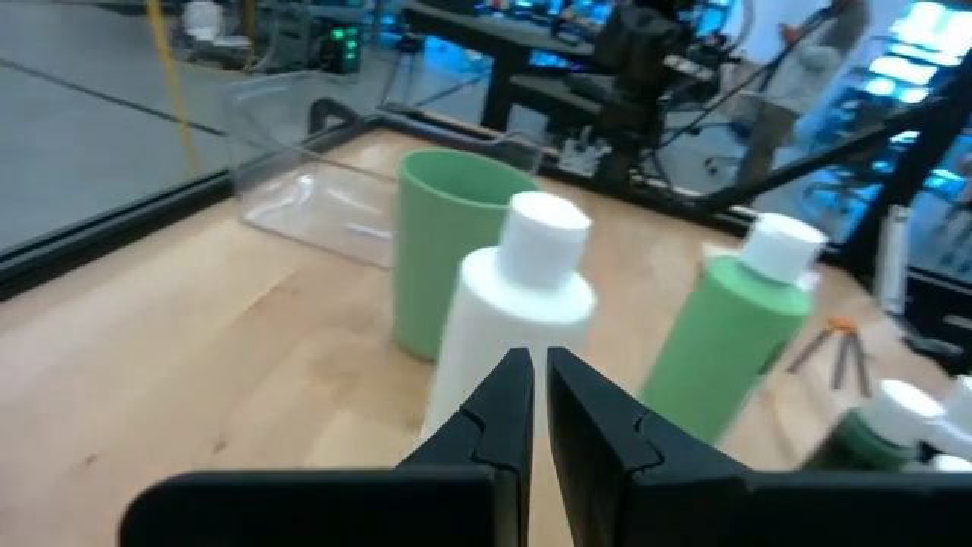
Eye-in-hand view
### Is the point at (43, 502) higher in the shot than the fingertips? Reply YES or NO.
NO

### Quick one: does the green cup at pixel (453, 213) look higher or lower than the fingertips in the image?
Higher

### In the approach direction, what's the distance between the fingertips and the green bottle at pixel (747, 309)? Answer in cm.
10.0 cm

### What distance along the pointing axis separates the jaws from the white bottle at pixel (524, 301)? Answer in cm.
5.4 cm

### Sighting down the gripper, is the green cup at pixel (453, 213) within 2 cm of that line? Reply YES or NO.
NO

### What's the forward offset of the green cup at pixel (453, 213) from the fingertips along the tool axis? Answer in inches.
6.3 in

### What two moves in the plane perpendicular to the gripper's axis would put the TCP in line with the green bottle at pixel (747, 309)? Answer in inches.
Right: 4.0 in and down: 1.2 in

